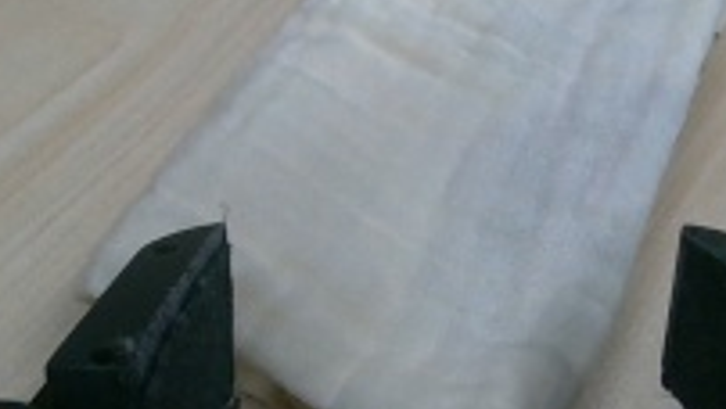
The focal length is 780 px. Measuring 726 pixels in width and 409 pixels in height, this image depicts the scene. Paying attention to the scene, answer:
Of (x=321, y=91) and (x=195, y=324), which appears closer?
(x=195, y=324)

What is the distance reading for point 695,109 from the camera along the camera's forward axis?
0.514 feet

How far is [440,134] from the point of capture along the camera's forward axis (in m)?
0.147

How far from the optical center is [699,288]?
3.55 inches

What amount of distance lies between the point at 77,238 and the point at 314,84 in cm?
5.2

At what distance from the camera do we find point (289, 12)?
16.3cm

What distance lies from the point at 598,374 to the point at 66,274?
0.300 ft

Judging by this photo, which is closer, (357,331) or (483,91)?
(357,331)

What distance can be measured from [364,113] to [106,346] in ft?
0.293

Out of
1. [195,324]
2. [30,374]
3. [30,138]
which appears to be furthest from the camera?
[30,138]

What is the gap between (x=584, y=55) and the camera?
6.17 inches

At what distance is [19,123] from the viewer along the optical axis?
0.147m

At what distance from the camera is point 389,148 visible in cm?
14.6

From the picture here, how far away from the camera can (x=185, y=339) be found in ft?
0.254

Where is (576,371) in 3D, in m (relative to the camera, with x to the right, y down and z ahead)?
(0.036, 0.028, 0.128)

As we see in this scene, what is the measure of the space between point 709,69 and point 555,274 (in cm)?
6.2

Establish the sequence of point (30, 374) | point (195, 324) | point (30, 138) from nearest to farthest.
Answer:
point (195, 324), point (30, 374), point (30, 138)

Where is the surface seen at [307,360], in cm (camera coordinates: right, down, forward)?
(-0.9, 2.5, 12.6)

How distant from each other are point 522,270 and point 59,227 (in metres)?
0.081

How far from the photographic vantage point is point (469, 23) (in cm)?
15.9

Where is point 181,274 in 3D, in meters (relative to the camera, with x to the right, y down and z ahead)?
(-0.019, 0.007, 0.082)

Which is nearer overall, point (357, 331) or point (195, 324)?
point (195, 324)

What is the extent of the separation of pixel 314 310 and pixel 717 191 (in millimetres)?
80
